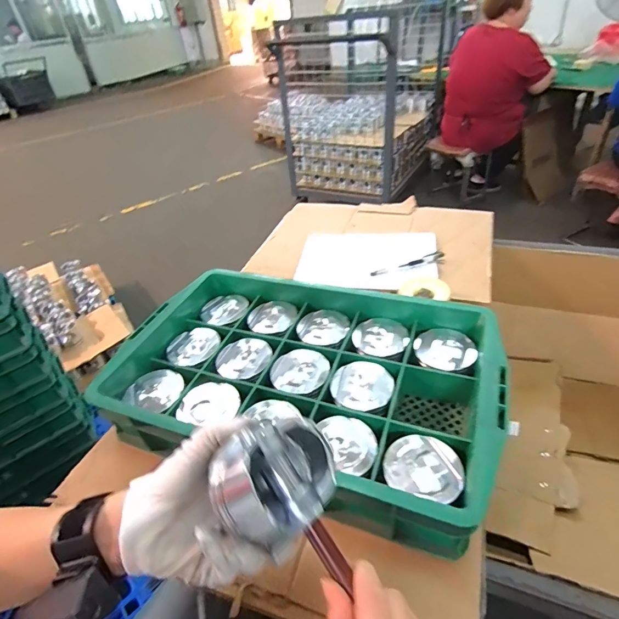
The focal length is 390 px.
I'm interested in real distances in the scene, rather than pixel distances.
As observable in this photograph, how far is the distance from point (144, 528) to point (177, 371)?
0.312 meters

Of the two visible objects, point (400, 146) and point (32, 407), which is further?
point (400, 146)

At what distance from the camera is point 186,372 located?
577 mm

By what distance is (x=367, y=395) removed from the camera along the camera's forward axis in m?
0.515

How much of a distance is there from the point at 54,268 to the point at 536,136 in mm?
2820

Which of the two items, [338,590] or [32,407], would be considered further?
[32,407]

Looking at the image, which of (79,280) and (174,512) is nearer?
(174,512)

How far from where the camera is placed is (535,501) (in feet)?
2.131

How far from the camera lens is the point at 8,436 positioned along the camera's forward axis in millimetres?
941

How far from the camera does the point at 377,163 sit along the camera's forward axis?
2240 millimetres

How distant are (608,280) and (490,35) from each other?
183.4 cm

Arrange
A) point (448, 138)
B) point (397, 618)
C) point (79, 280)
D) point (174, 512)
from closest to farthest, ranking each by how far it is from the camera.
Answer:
1. point (397, 618)
2. point (174, 512)
3. point (79, 280)
4. point (448, 138)

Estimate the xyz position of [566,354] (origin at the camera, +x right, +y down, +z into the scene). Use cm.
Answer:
(61.5, 10.8, 92.8)

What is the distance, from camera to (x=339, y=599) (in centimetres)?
27.1

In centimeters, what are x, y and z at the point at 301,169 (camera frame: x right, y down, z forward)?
(-5.1, -90.1, 249.2)

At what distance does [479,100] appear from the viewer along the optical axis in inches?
80.13

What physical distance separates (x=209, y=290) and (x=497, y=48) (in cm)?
222.4

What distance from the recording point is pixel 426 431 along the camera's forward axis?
0.463 meters

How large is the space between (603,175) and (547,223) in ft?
1.503

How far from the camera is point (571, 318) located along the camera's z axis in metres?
0.894

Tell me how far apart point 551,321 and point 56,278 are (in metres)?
2.086

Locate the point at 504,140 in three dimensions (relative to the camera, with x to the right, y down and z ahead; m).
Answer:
(1.103, -0.957, 2.200)

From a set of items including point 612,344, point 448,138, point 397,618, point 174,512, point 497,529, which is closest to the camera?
point 397,618
